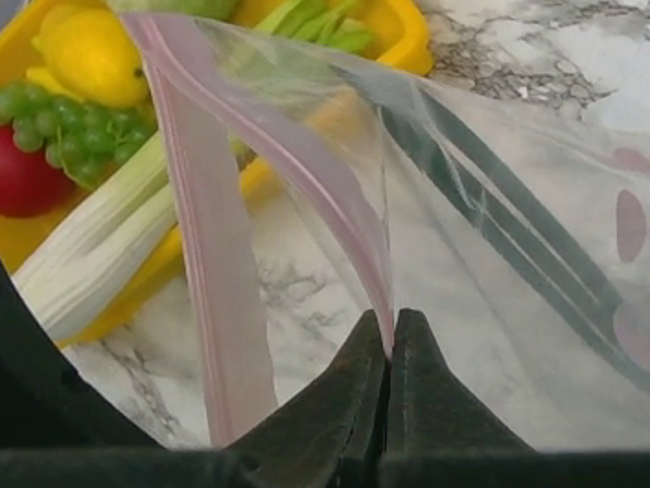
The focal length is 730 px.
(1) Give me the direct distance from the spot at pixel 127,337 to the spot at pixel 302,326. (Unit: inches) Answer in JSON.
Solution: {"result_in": 6.1}
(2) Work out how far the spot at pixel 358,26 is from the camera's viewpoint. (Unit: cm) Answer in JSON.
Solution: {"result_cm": 48.4}
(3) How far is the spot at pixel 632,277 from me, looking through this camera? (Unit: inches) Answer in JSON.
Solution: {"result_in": 16.0}
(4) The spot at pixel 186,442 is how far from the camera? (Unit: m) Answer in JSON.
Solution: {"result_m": 0.548}
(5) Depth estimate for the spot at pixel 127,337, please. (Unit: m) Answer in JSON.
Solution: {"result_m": 0.585}
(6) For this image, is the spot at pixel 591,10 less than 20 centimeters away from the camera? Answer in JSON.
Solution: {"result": false}
